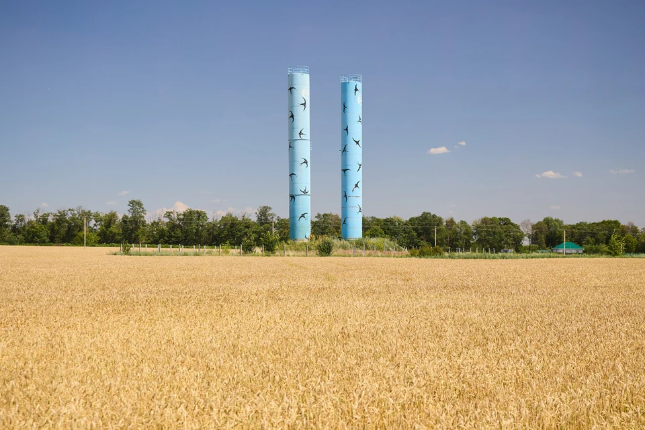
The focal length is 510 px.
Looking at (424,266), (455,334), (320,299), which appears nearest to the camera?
(455,334)

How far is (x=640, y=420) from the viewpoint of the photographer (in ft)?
15.6

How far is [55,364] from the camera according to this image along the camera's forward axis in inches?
256

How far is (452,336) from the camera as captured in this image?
836cm

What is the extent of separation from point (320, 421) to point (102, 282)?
17342mm

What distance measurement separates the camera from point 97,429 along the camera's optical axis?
4352 millimetres

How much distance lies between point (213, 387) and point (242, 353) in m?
1.88

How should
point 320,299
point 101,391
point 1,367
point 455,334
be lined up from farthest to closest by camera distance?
point 320,299
point 455,334
point 1,367
point 101,391

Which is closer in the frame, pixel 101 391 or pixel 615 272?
pixel 101 391

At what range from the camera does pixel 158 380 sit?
568 centimetres

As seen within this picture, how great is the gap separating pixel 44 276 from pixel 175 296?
11720mm

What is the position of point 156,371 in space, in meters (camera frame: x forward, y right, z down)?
(6.09, -1.99, 1.88)

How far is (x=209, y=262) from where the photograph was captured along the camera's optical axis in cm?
3831

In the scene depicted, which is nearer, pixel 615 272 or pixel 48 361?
pixel 48 361

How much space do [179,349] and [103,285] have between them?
12488mm

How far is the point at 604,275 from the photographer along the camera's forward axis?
1001 inches

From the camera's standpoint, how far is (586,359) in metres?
6.93

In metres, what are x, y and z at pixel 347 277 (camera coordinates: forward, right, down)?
(22.50, 1.08, 2.78)

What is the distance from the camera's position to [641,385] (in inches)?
227

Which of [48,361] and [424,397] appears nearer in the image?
[424,397]

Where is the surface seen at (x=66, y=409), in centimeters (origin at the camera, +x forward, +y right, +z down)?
(467, -234, 178)

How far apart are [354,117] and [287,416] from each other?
67.9 meters

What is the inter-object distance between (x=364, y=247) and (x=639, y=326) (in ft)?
176
